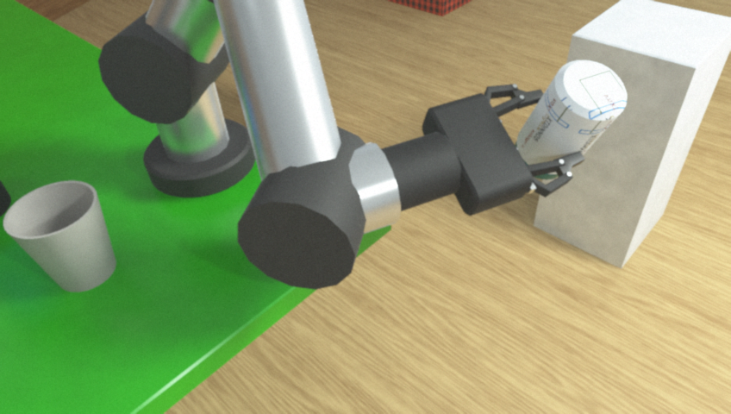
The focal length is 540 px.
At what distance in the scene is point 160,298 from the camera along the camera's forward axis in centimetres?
55.2

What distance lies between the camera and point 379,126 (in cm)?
232.4

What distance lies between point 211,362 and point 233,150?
0.279 metres

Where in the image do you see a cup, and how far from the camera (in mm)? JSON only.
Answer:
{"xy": [69, 247], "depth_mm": 518}

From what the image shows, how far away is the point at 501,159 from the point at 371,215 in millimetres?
139

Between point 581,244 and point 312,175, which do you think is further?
point 581,244

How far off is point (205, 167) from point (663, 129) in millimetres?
1159

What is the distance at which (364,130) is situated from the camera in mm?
2305

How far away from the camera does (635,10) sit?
145.7 centimetres

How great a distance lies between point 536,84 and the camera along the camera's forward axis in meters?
2.519

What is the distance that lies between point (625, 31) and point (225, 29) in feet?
3.965

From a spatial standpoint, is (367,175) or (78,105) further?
(78,105)

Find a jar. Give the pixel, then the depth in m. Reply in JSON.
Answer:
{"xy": [571, 113], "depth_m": 0.507}

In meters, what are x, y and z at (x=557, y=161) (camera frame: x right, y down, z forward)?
(0.191, -0.045, 0.541)

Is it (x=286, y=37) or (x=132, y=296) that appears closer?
(x=286, y=37)

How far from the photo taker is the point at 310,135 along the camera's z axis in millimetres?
468

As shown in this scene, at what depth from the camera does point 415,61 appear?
275.4 centimetres

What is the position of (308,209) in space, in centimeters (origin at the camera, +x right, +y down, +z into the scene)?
(-4.5, 0.2, 42.8)

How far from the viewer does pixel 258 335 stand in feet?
1.781
